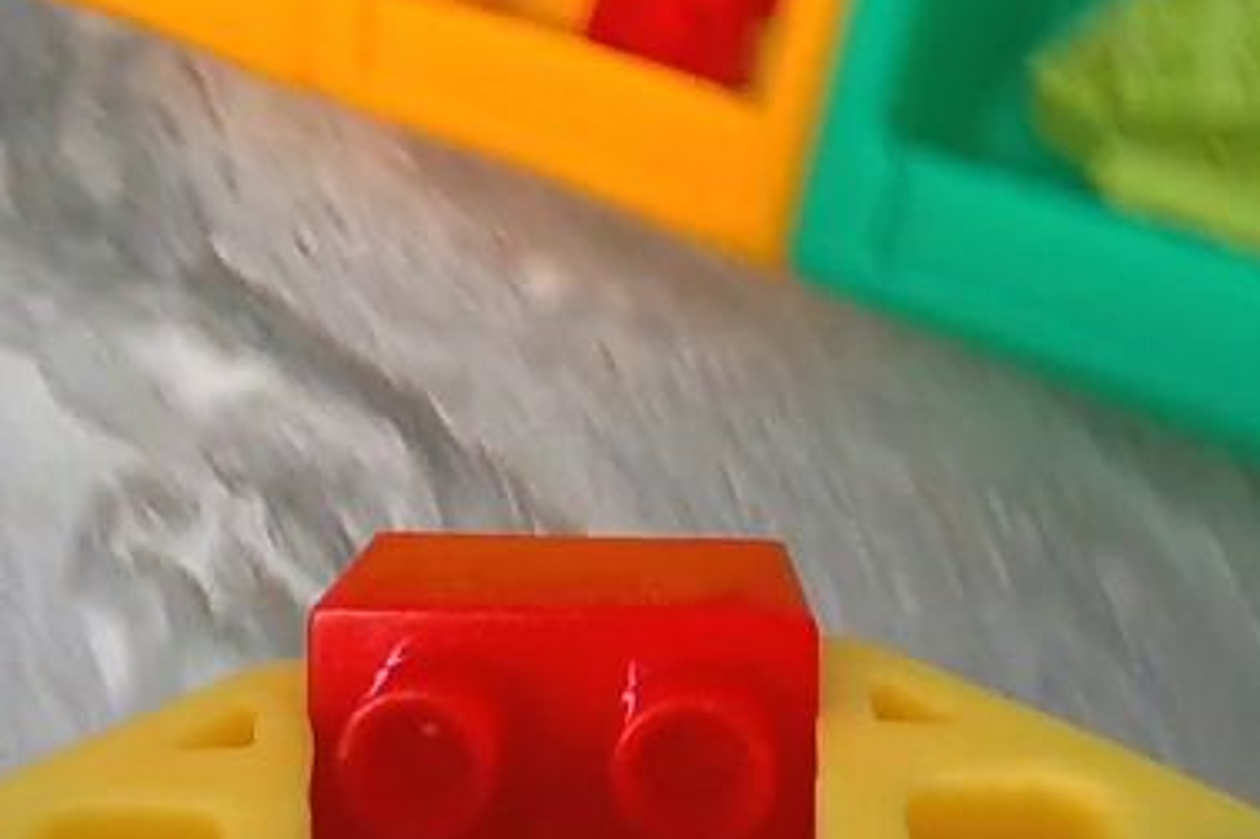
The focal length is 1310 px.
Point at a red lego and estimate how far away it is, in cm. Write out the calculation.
Position in the image: (559, 723)
Edge pixels: (312, 783), (813, 783)
Span in pixels = 813 − 312 = 501 px
True span ≈ 2.8 cm
Depth = focal length × true span / span in pixels = 1310 × 2.8 / 501 = 7.3 cm
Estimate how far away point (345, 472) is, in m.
0.270
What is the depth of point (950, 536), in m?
0.229
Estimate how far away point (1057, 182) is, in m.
0.257
